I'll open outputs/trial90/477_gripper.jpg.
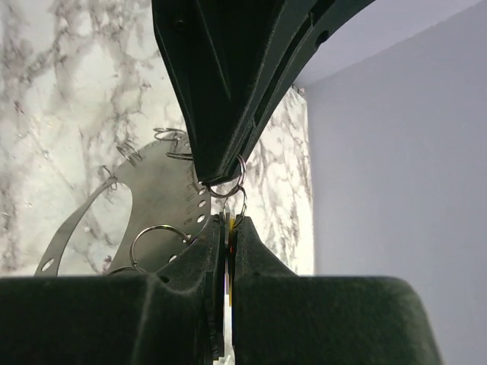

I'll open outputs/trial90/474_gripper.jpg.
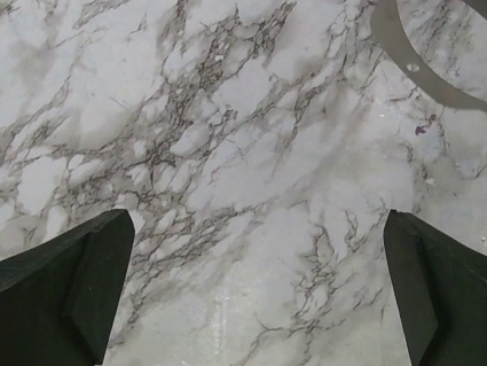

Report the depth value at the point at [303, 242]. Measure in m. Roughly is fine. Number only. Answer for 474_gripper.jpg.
0.38
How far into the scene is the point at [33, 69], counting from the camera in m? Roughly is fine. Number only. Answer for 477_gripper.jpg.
0.34
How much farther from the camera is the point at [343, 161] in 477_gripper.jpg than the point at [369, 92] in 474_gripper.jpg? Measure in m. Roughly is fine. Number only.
0.37
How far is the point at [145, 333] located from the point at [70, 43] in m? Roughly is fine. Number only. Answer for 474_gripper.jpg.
0.29
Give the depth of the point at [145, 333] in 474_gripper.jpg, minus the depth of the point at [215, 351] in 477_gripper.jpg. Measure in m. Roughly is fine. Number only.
0.31
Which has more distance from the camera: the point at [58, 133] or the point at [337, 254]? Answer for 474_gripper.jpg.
point at [58, 133]
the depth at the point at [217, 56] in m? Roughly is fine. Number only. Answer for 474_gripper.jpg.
0.43
